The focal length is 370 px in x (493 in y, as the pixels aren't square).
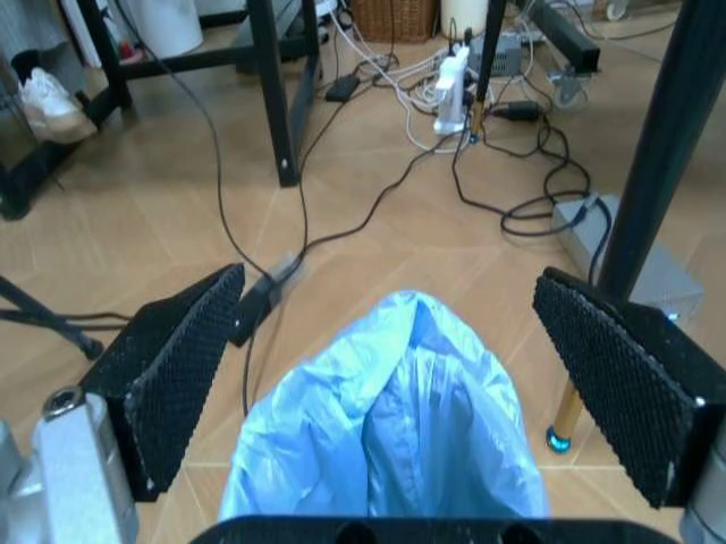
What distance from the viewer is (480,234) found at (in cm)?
84.6

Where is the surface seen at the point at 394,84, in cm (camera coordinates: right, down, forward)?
(12.8, -57.2, 145.4)

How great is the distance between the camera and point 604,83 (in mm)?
1285

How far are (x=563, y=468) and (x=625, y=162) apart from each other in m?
0.75

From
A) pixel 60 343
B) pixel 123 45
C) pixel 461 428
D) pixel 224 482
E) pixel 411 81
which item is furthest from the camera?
pixel 123 45

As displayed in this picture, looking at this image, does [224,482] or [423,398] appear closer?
[423,398]

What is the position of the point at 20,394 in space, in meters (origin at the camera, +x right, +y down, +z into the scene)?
(-0.658, 0.171, 0.701)

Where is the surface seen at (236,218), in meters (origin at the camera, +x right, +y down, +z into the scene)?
(-0.342, -0.119, 0.999)

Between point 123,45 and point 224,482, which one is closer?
point 224,482

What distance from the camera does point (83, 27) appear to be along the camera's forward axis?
2104mm

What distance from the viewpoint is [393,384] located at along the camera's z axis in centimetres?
34.1

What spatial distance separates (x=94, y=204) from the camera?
1.13m

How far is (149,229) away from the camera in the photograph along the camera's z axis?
101.6cm

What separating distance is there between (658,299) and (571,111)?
2.337ft

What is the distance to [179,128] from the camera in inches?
56.60

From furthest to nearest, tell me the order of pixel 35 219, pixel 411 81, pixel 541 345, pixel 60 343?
pixel 411 81, pixel 35 219, pixel 60 343, pixel 541 345

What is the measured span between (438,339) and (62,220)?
1235 mm

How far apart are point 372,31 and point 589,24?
100.9 centimetres

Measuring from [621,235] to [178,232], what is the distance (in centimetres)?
97.9

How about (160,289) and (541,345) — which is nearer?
(541,345)

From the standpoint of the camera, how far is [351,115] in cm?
133.2

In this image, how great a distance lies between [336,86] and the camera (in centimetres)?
146.5

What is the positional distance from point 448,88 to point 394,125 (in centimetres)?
23.2
